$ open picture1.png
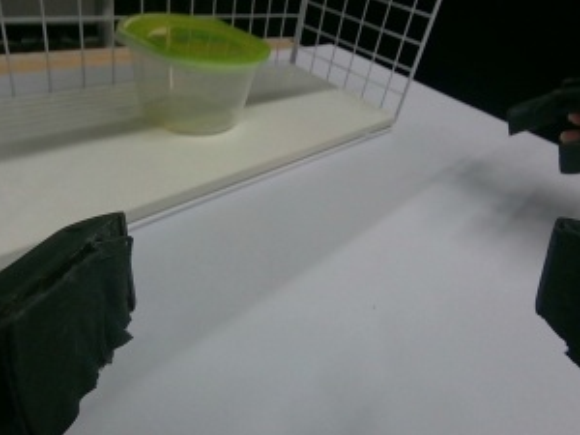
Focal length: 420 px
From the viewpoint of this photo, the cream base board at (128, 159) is 27.4 cm away.
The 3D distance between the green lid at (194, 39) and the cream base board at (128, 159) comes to 12.6 cm.
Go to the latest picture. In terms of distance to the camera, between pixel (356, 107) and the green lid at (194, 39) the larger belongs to pixel (356, 107).
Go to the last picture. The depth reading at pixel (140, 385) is 17.2 cm.
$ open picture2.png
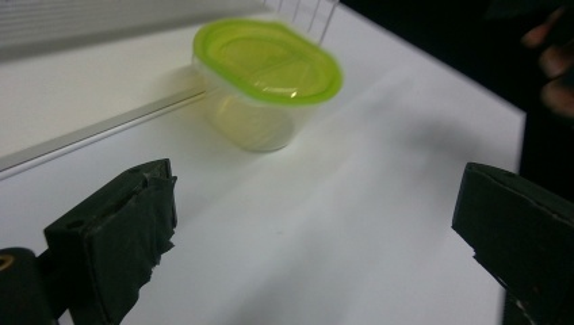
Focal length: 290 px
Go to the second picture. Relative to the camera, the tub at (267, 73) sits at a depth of 21.3 cm.
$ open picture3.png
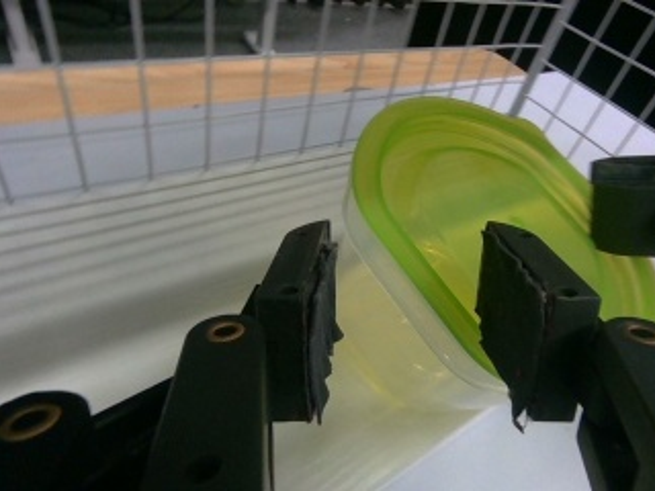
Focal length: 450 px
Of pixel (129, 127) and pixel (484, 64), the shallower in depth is pixel (129, 127).
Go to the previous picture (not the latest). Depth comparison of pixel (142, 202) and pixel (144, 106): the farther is pixel (144, 106).
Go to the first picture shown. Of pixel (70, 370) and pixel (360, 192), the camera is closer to pixel (70, 370).
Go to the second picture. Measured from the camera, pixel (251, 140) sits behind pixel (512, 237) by 15.9 cm.
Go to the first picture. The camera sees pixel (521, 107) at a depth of 35.2 cm.
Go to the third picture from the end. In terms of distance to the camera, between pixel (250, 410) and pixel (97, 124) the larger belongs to pixel (97, 124).
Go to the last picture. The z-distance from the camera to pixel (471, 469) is 15.5 cm.
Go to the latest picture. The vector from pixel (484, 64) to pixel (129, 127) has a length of 35.2 cm.
